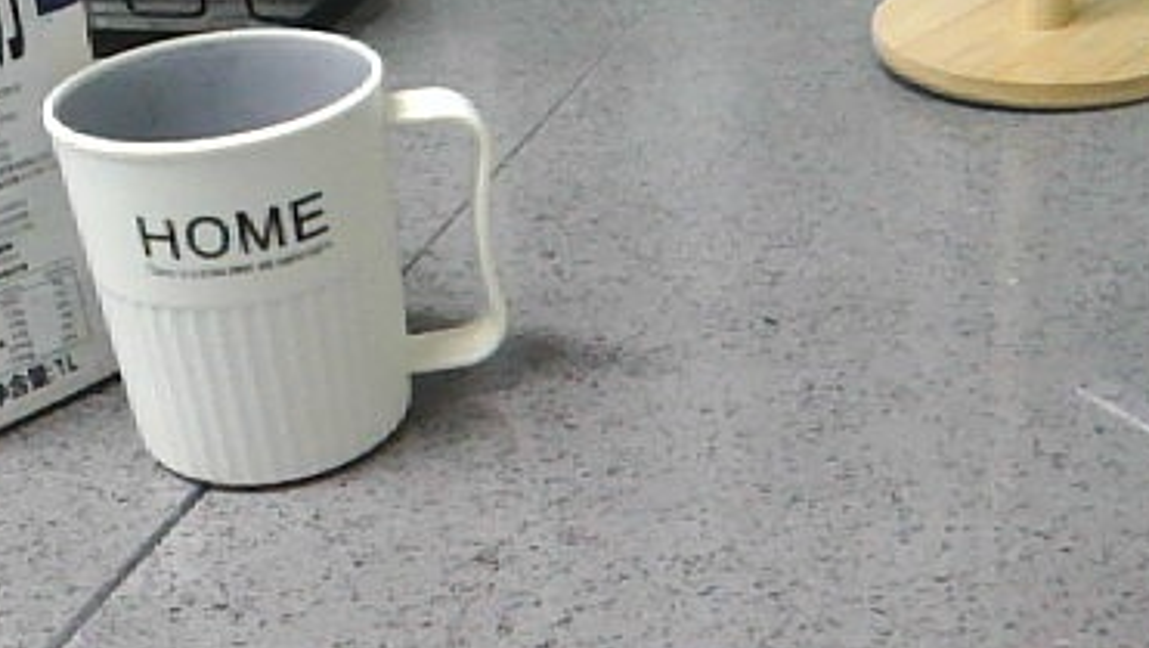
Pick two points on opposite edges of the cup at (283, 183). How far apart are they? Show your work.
True size ≈ 11.7 cm
Opposite edges: (237, 28), (364, 453)
Size in pixels = √((364 - 237)² + (453 - 28)²) = 444 px
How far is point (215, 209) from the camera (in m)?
0.35
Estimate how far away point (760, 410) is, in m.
0.41
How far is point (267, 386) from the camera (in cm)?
37.7
